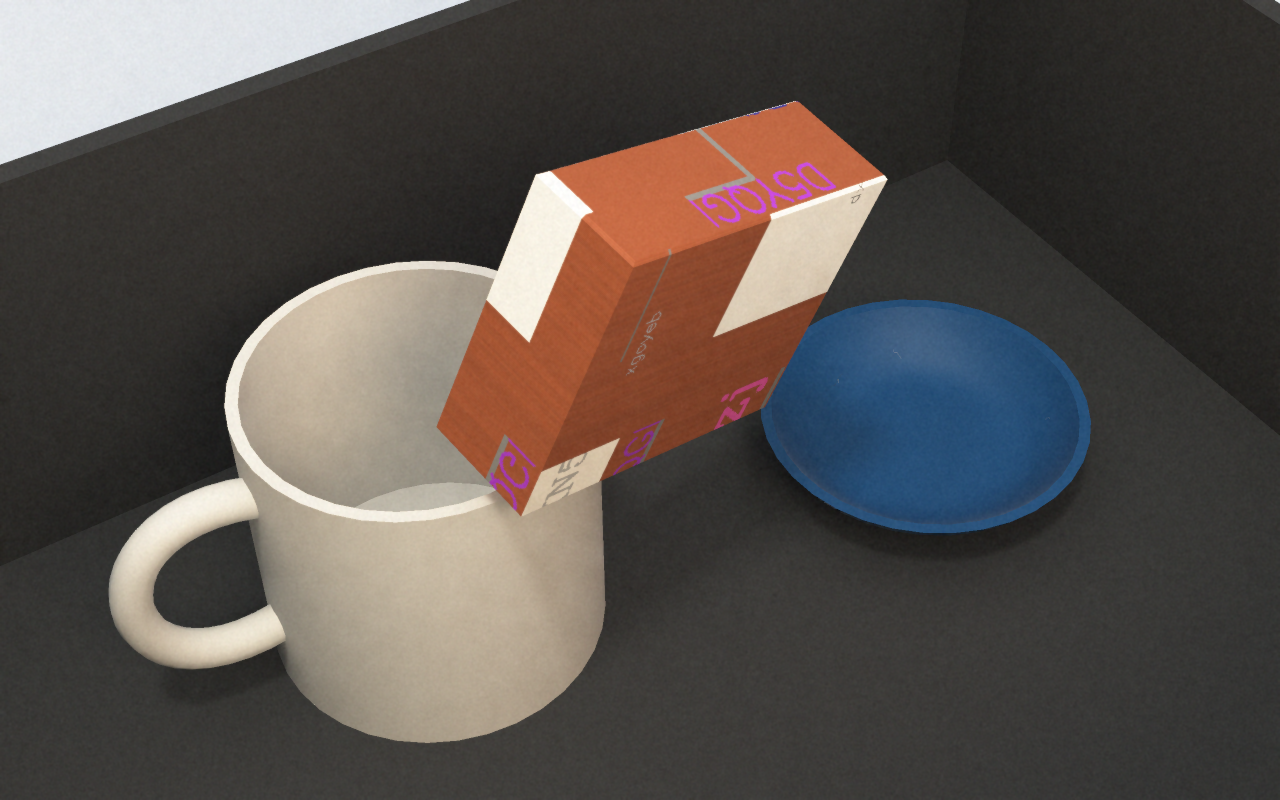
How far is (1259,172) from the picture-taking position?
51.8 centimetres

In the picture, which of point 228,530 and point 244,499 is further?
point 228,530

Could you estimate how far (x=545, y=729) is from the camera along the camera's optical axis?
48.4 centimetres

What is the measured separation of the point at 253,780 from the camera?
47.4cm

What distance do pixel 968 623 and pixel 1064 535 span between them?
42 millimetres

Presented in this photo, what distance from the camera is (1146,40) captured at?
53.6 centimetres

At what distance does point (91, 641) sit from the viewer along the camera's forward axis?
1.655ft

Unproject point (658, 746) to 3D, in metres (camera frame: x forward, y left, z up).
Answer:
(0.480, -0.005, -0.085)

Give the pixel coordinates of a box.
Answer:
[653, 299]

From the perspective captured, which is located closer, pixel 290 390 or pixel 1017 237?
pixel 290 390

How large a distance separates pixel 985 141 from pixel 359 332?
0.229m

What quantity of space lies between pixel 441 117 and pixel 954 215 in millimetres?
188

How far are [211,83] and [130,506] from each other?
0.201 meters

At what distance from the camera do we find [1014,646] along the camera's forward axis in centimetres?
50.1

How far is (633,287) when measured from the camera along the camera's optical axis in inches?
14.74

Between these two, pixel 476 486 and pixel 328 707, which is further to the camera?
pixel 476 486

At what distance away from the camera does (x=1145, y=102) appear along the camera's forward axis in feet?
1.793

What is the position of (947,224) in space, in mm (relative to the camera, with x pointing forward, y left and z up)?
(619, -97, 55)
